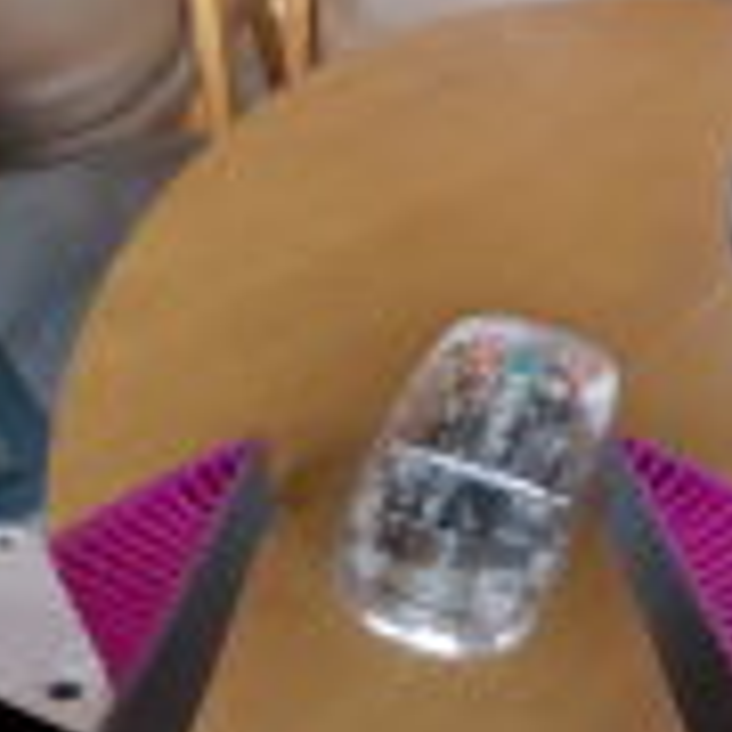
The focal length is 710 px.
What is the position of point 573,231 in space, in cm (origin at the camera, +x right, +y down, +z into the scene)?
(8.6, -5.4, 28.2)

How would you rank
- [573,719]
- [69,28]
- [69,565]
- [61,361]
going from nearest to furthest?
[69,565]
[573,719]
[69,28]
[61,361]

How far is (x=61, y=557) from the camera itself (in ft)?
0.368

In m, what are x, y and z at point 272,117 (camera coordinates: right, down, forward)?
(-0.050, -0.126, 0.351)

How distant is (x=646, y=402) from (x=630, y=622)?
0.260ft

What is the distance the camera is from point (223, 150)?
1.099 ft

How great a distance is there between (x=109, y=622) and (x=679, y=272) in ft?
0.796

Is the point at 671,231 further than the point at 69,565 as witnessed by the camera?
Yes

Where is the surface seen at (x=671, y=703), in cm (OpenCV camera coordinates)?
(7.6, 9.8, 16.4)

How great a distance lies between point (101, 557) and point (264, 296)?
17.0 centimetres

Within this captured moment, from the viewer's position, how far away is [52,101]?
0.620 metres

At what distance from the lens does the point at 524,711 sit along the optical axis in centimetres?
17.0

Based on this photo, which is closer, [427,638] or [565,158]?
[427,638]

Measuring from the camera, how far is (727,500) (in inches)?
4.81

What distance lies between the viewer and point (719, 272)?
0.261 meters

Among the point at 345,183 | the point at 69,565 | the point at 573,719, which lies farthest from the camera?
the point at 345,183

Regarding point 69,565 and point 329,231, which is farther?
point 329,231

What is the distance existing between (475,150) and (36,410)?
1.663 ft

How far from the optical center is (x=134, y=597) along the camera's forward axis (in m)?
0.105

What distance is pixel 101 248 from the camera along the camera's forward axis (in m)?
1.169

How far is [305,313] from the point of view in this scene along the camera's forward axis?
26.5 centimetres

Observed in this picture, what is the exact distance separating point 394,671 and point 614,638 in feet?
0.194

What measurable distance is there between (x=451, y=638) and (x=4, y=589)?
0.353ft
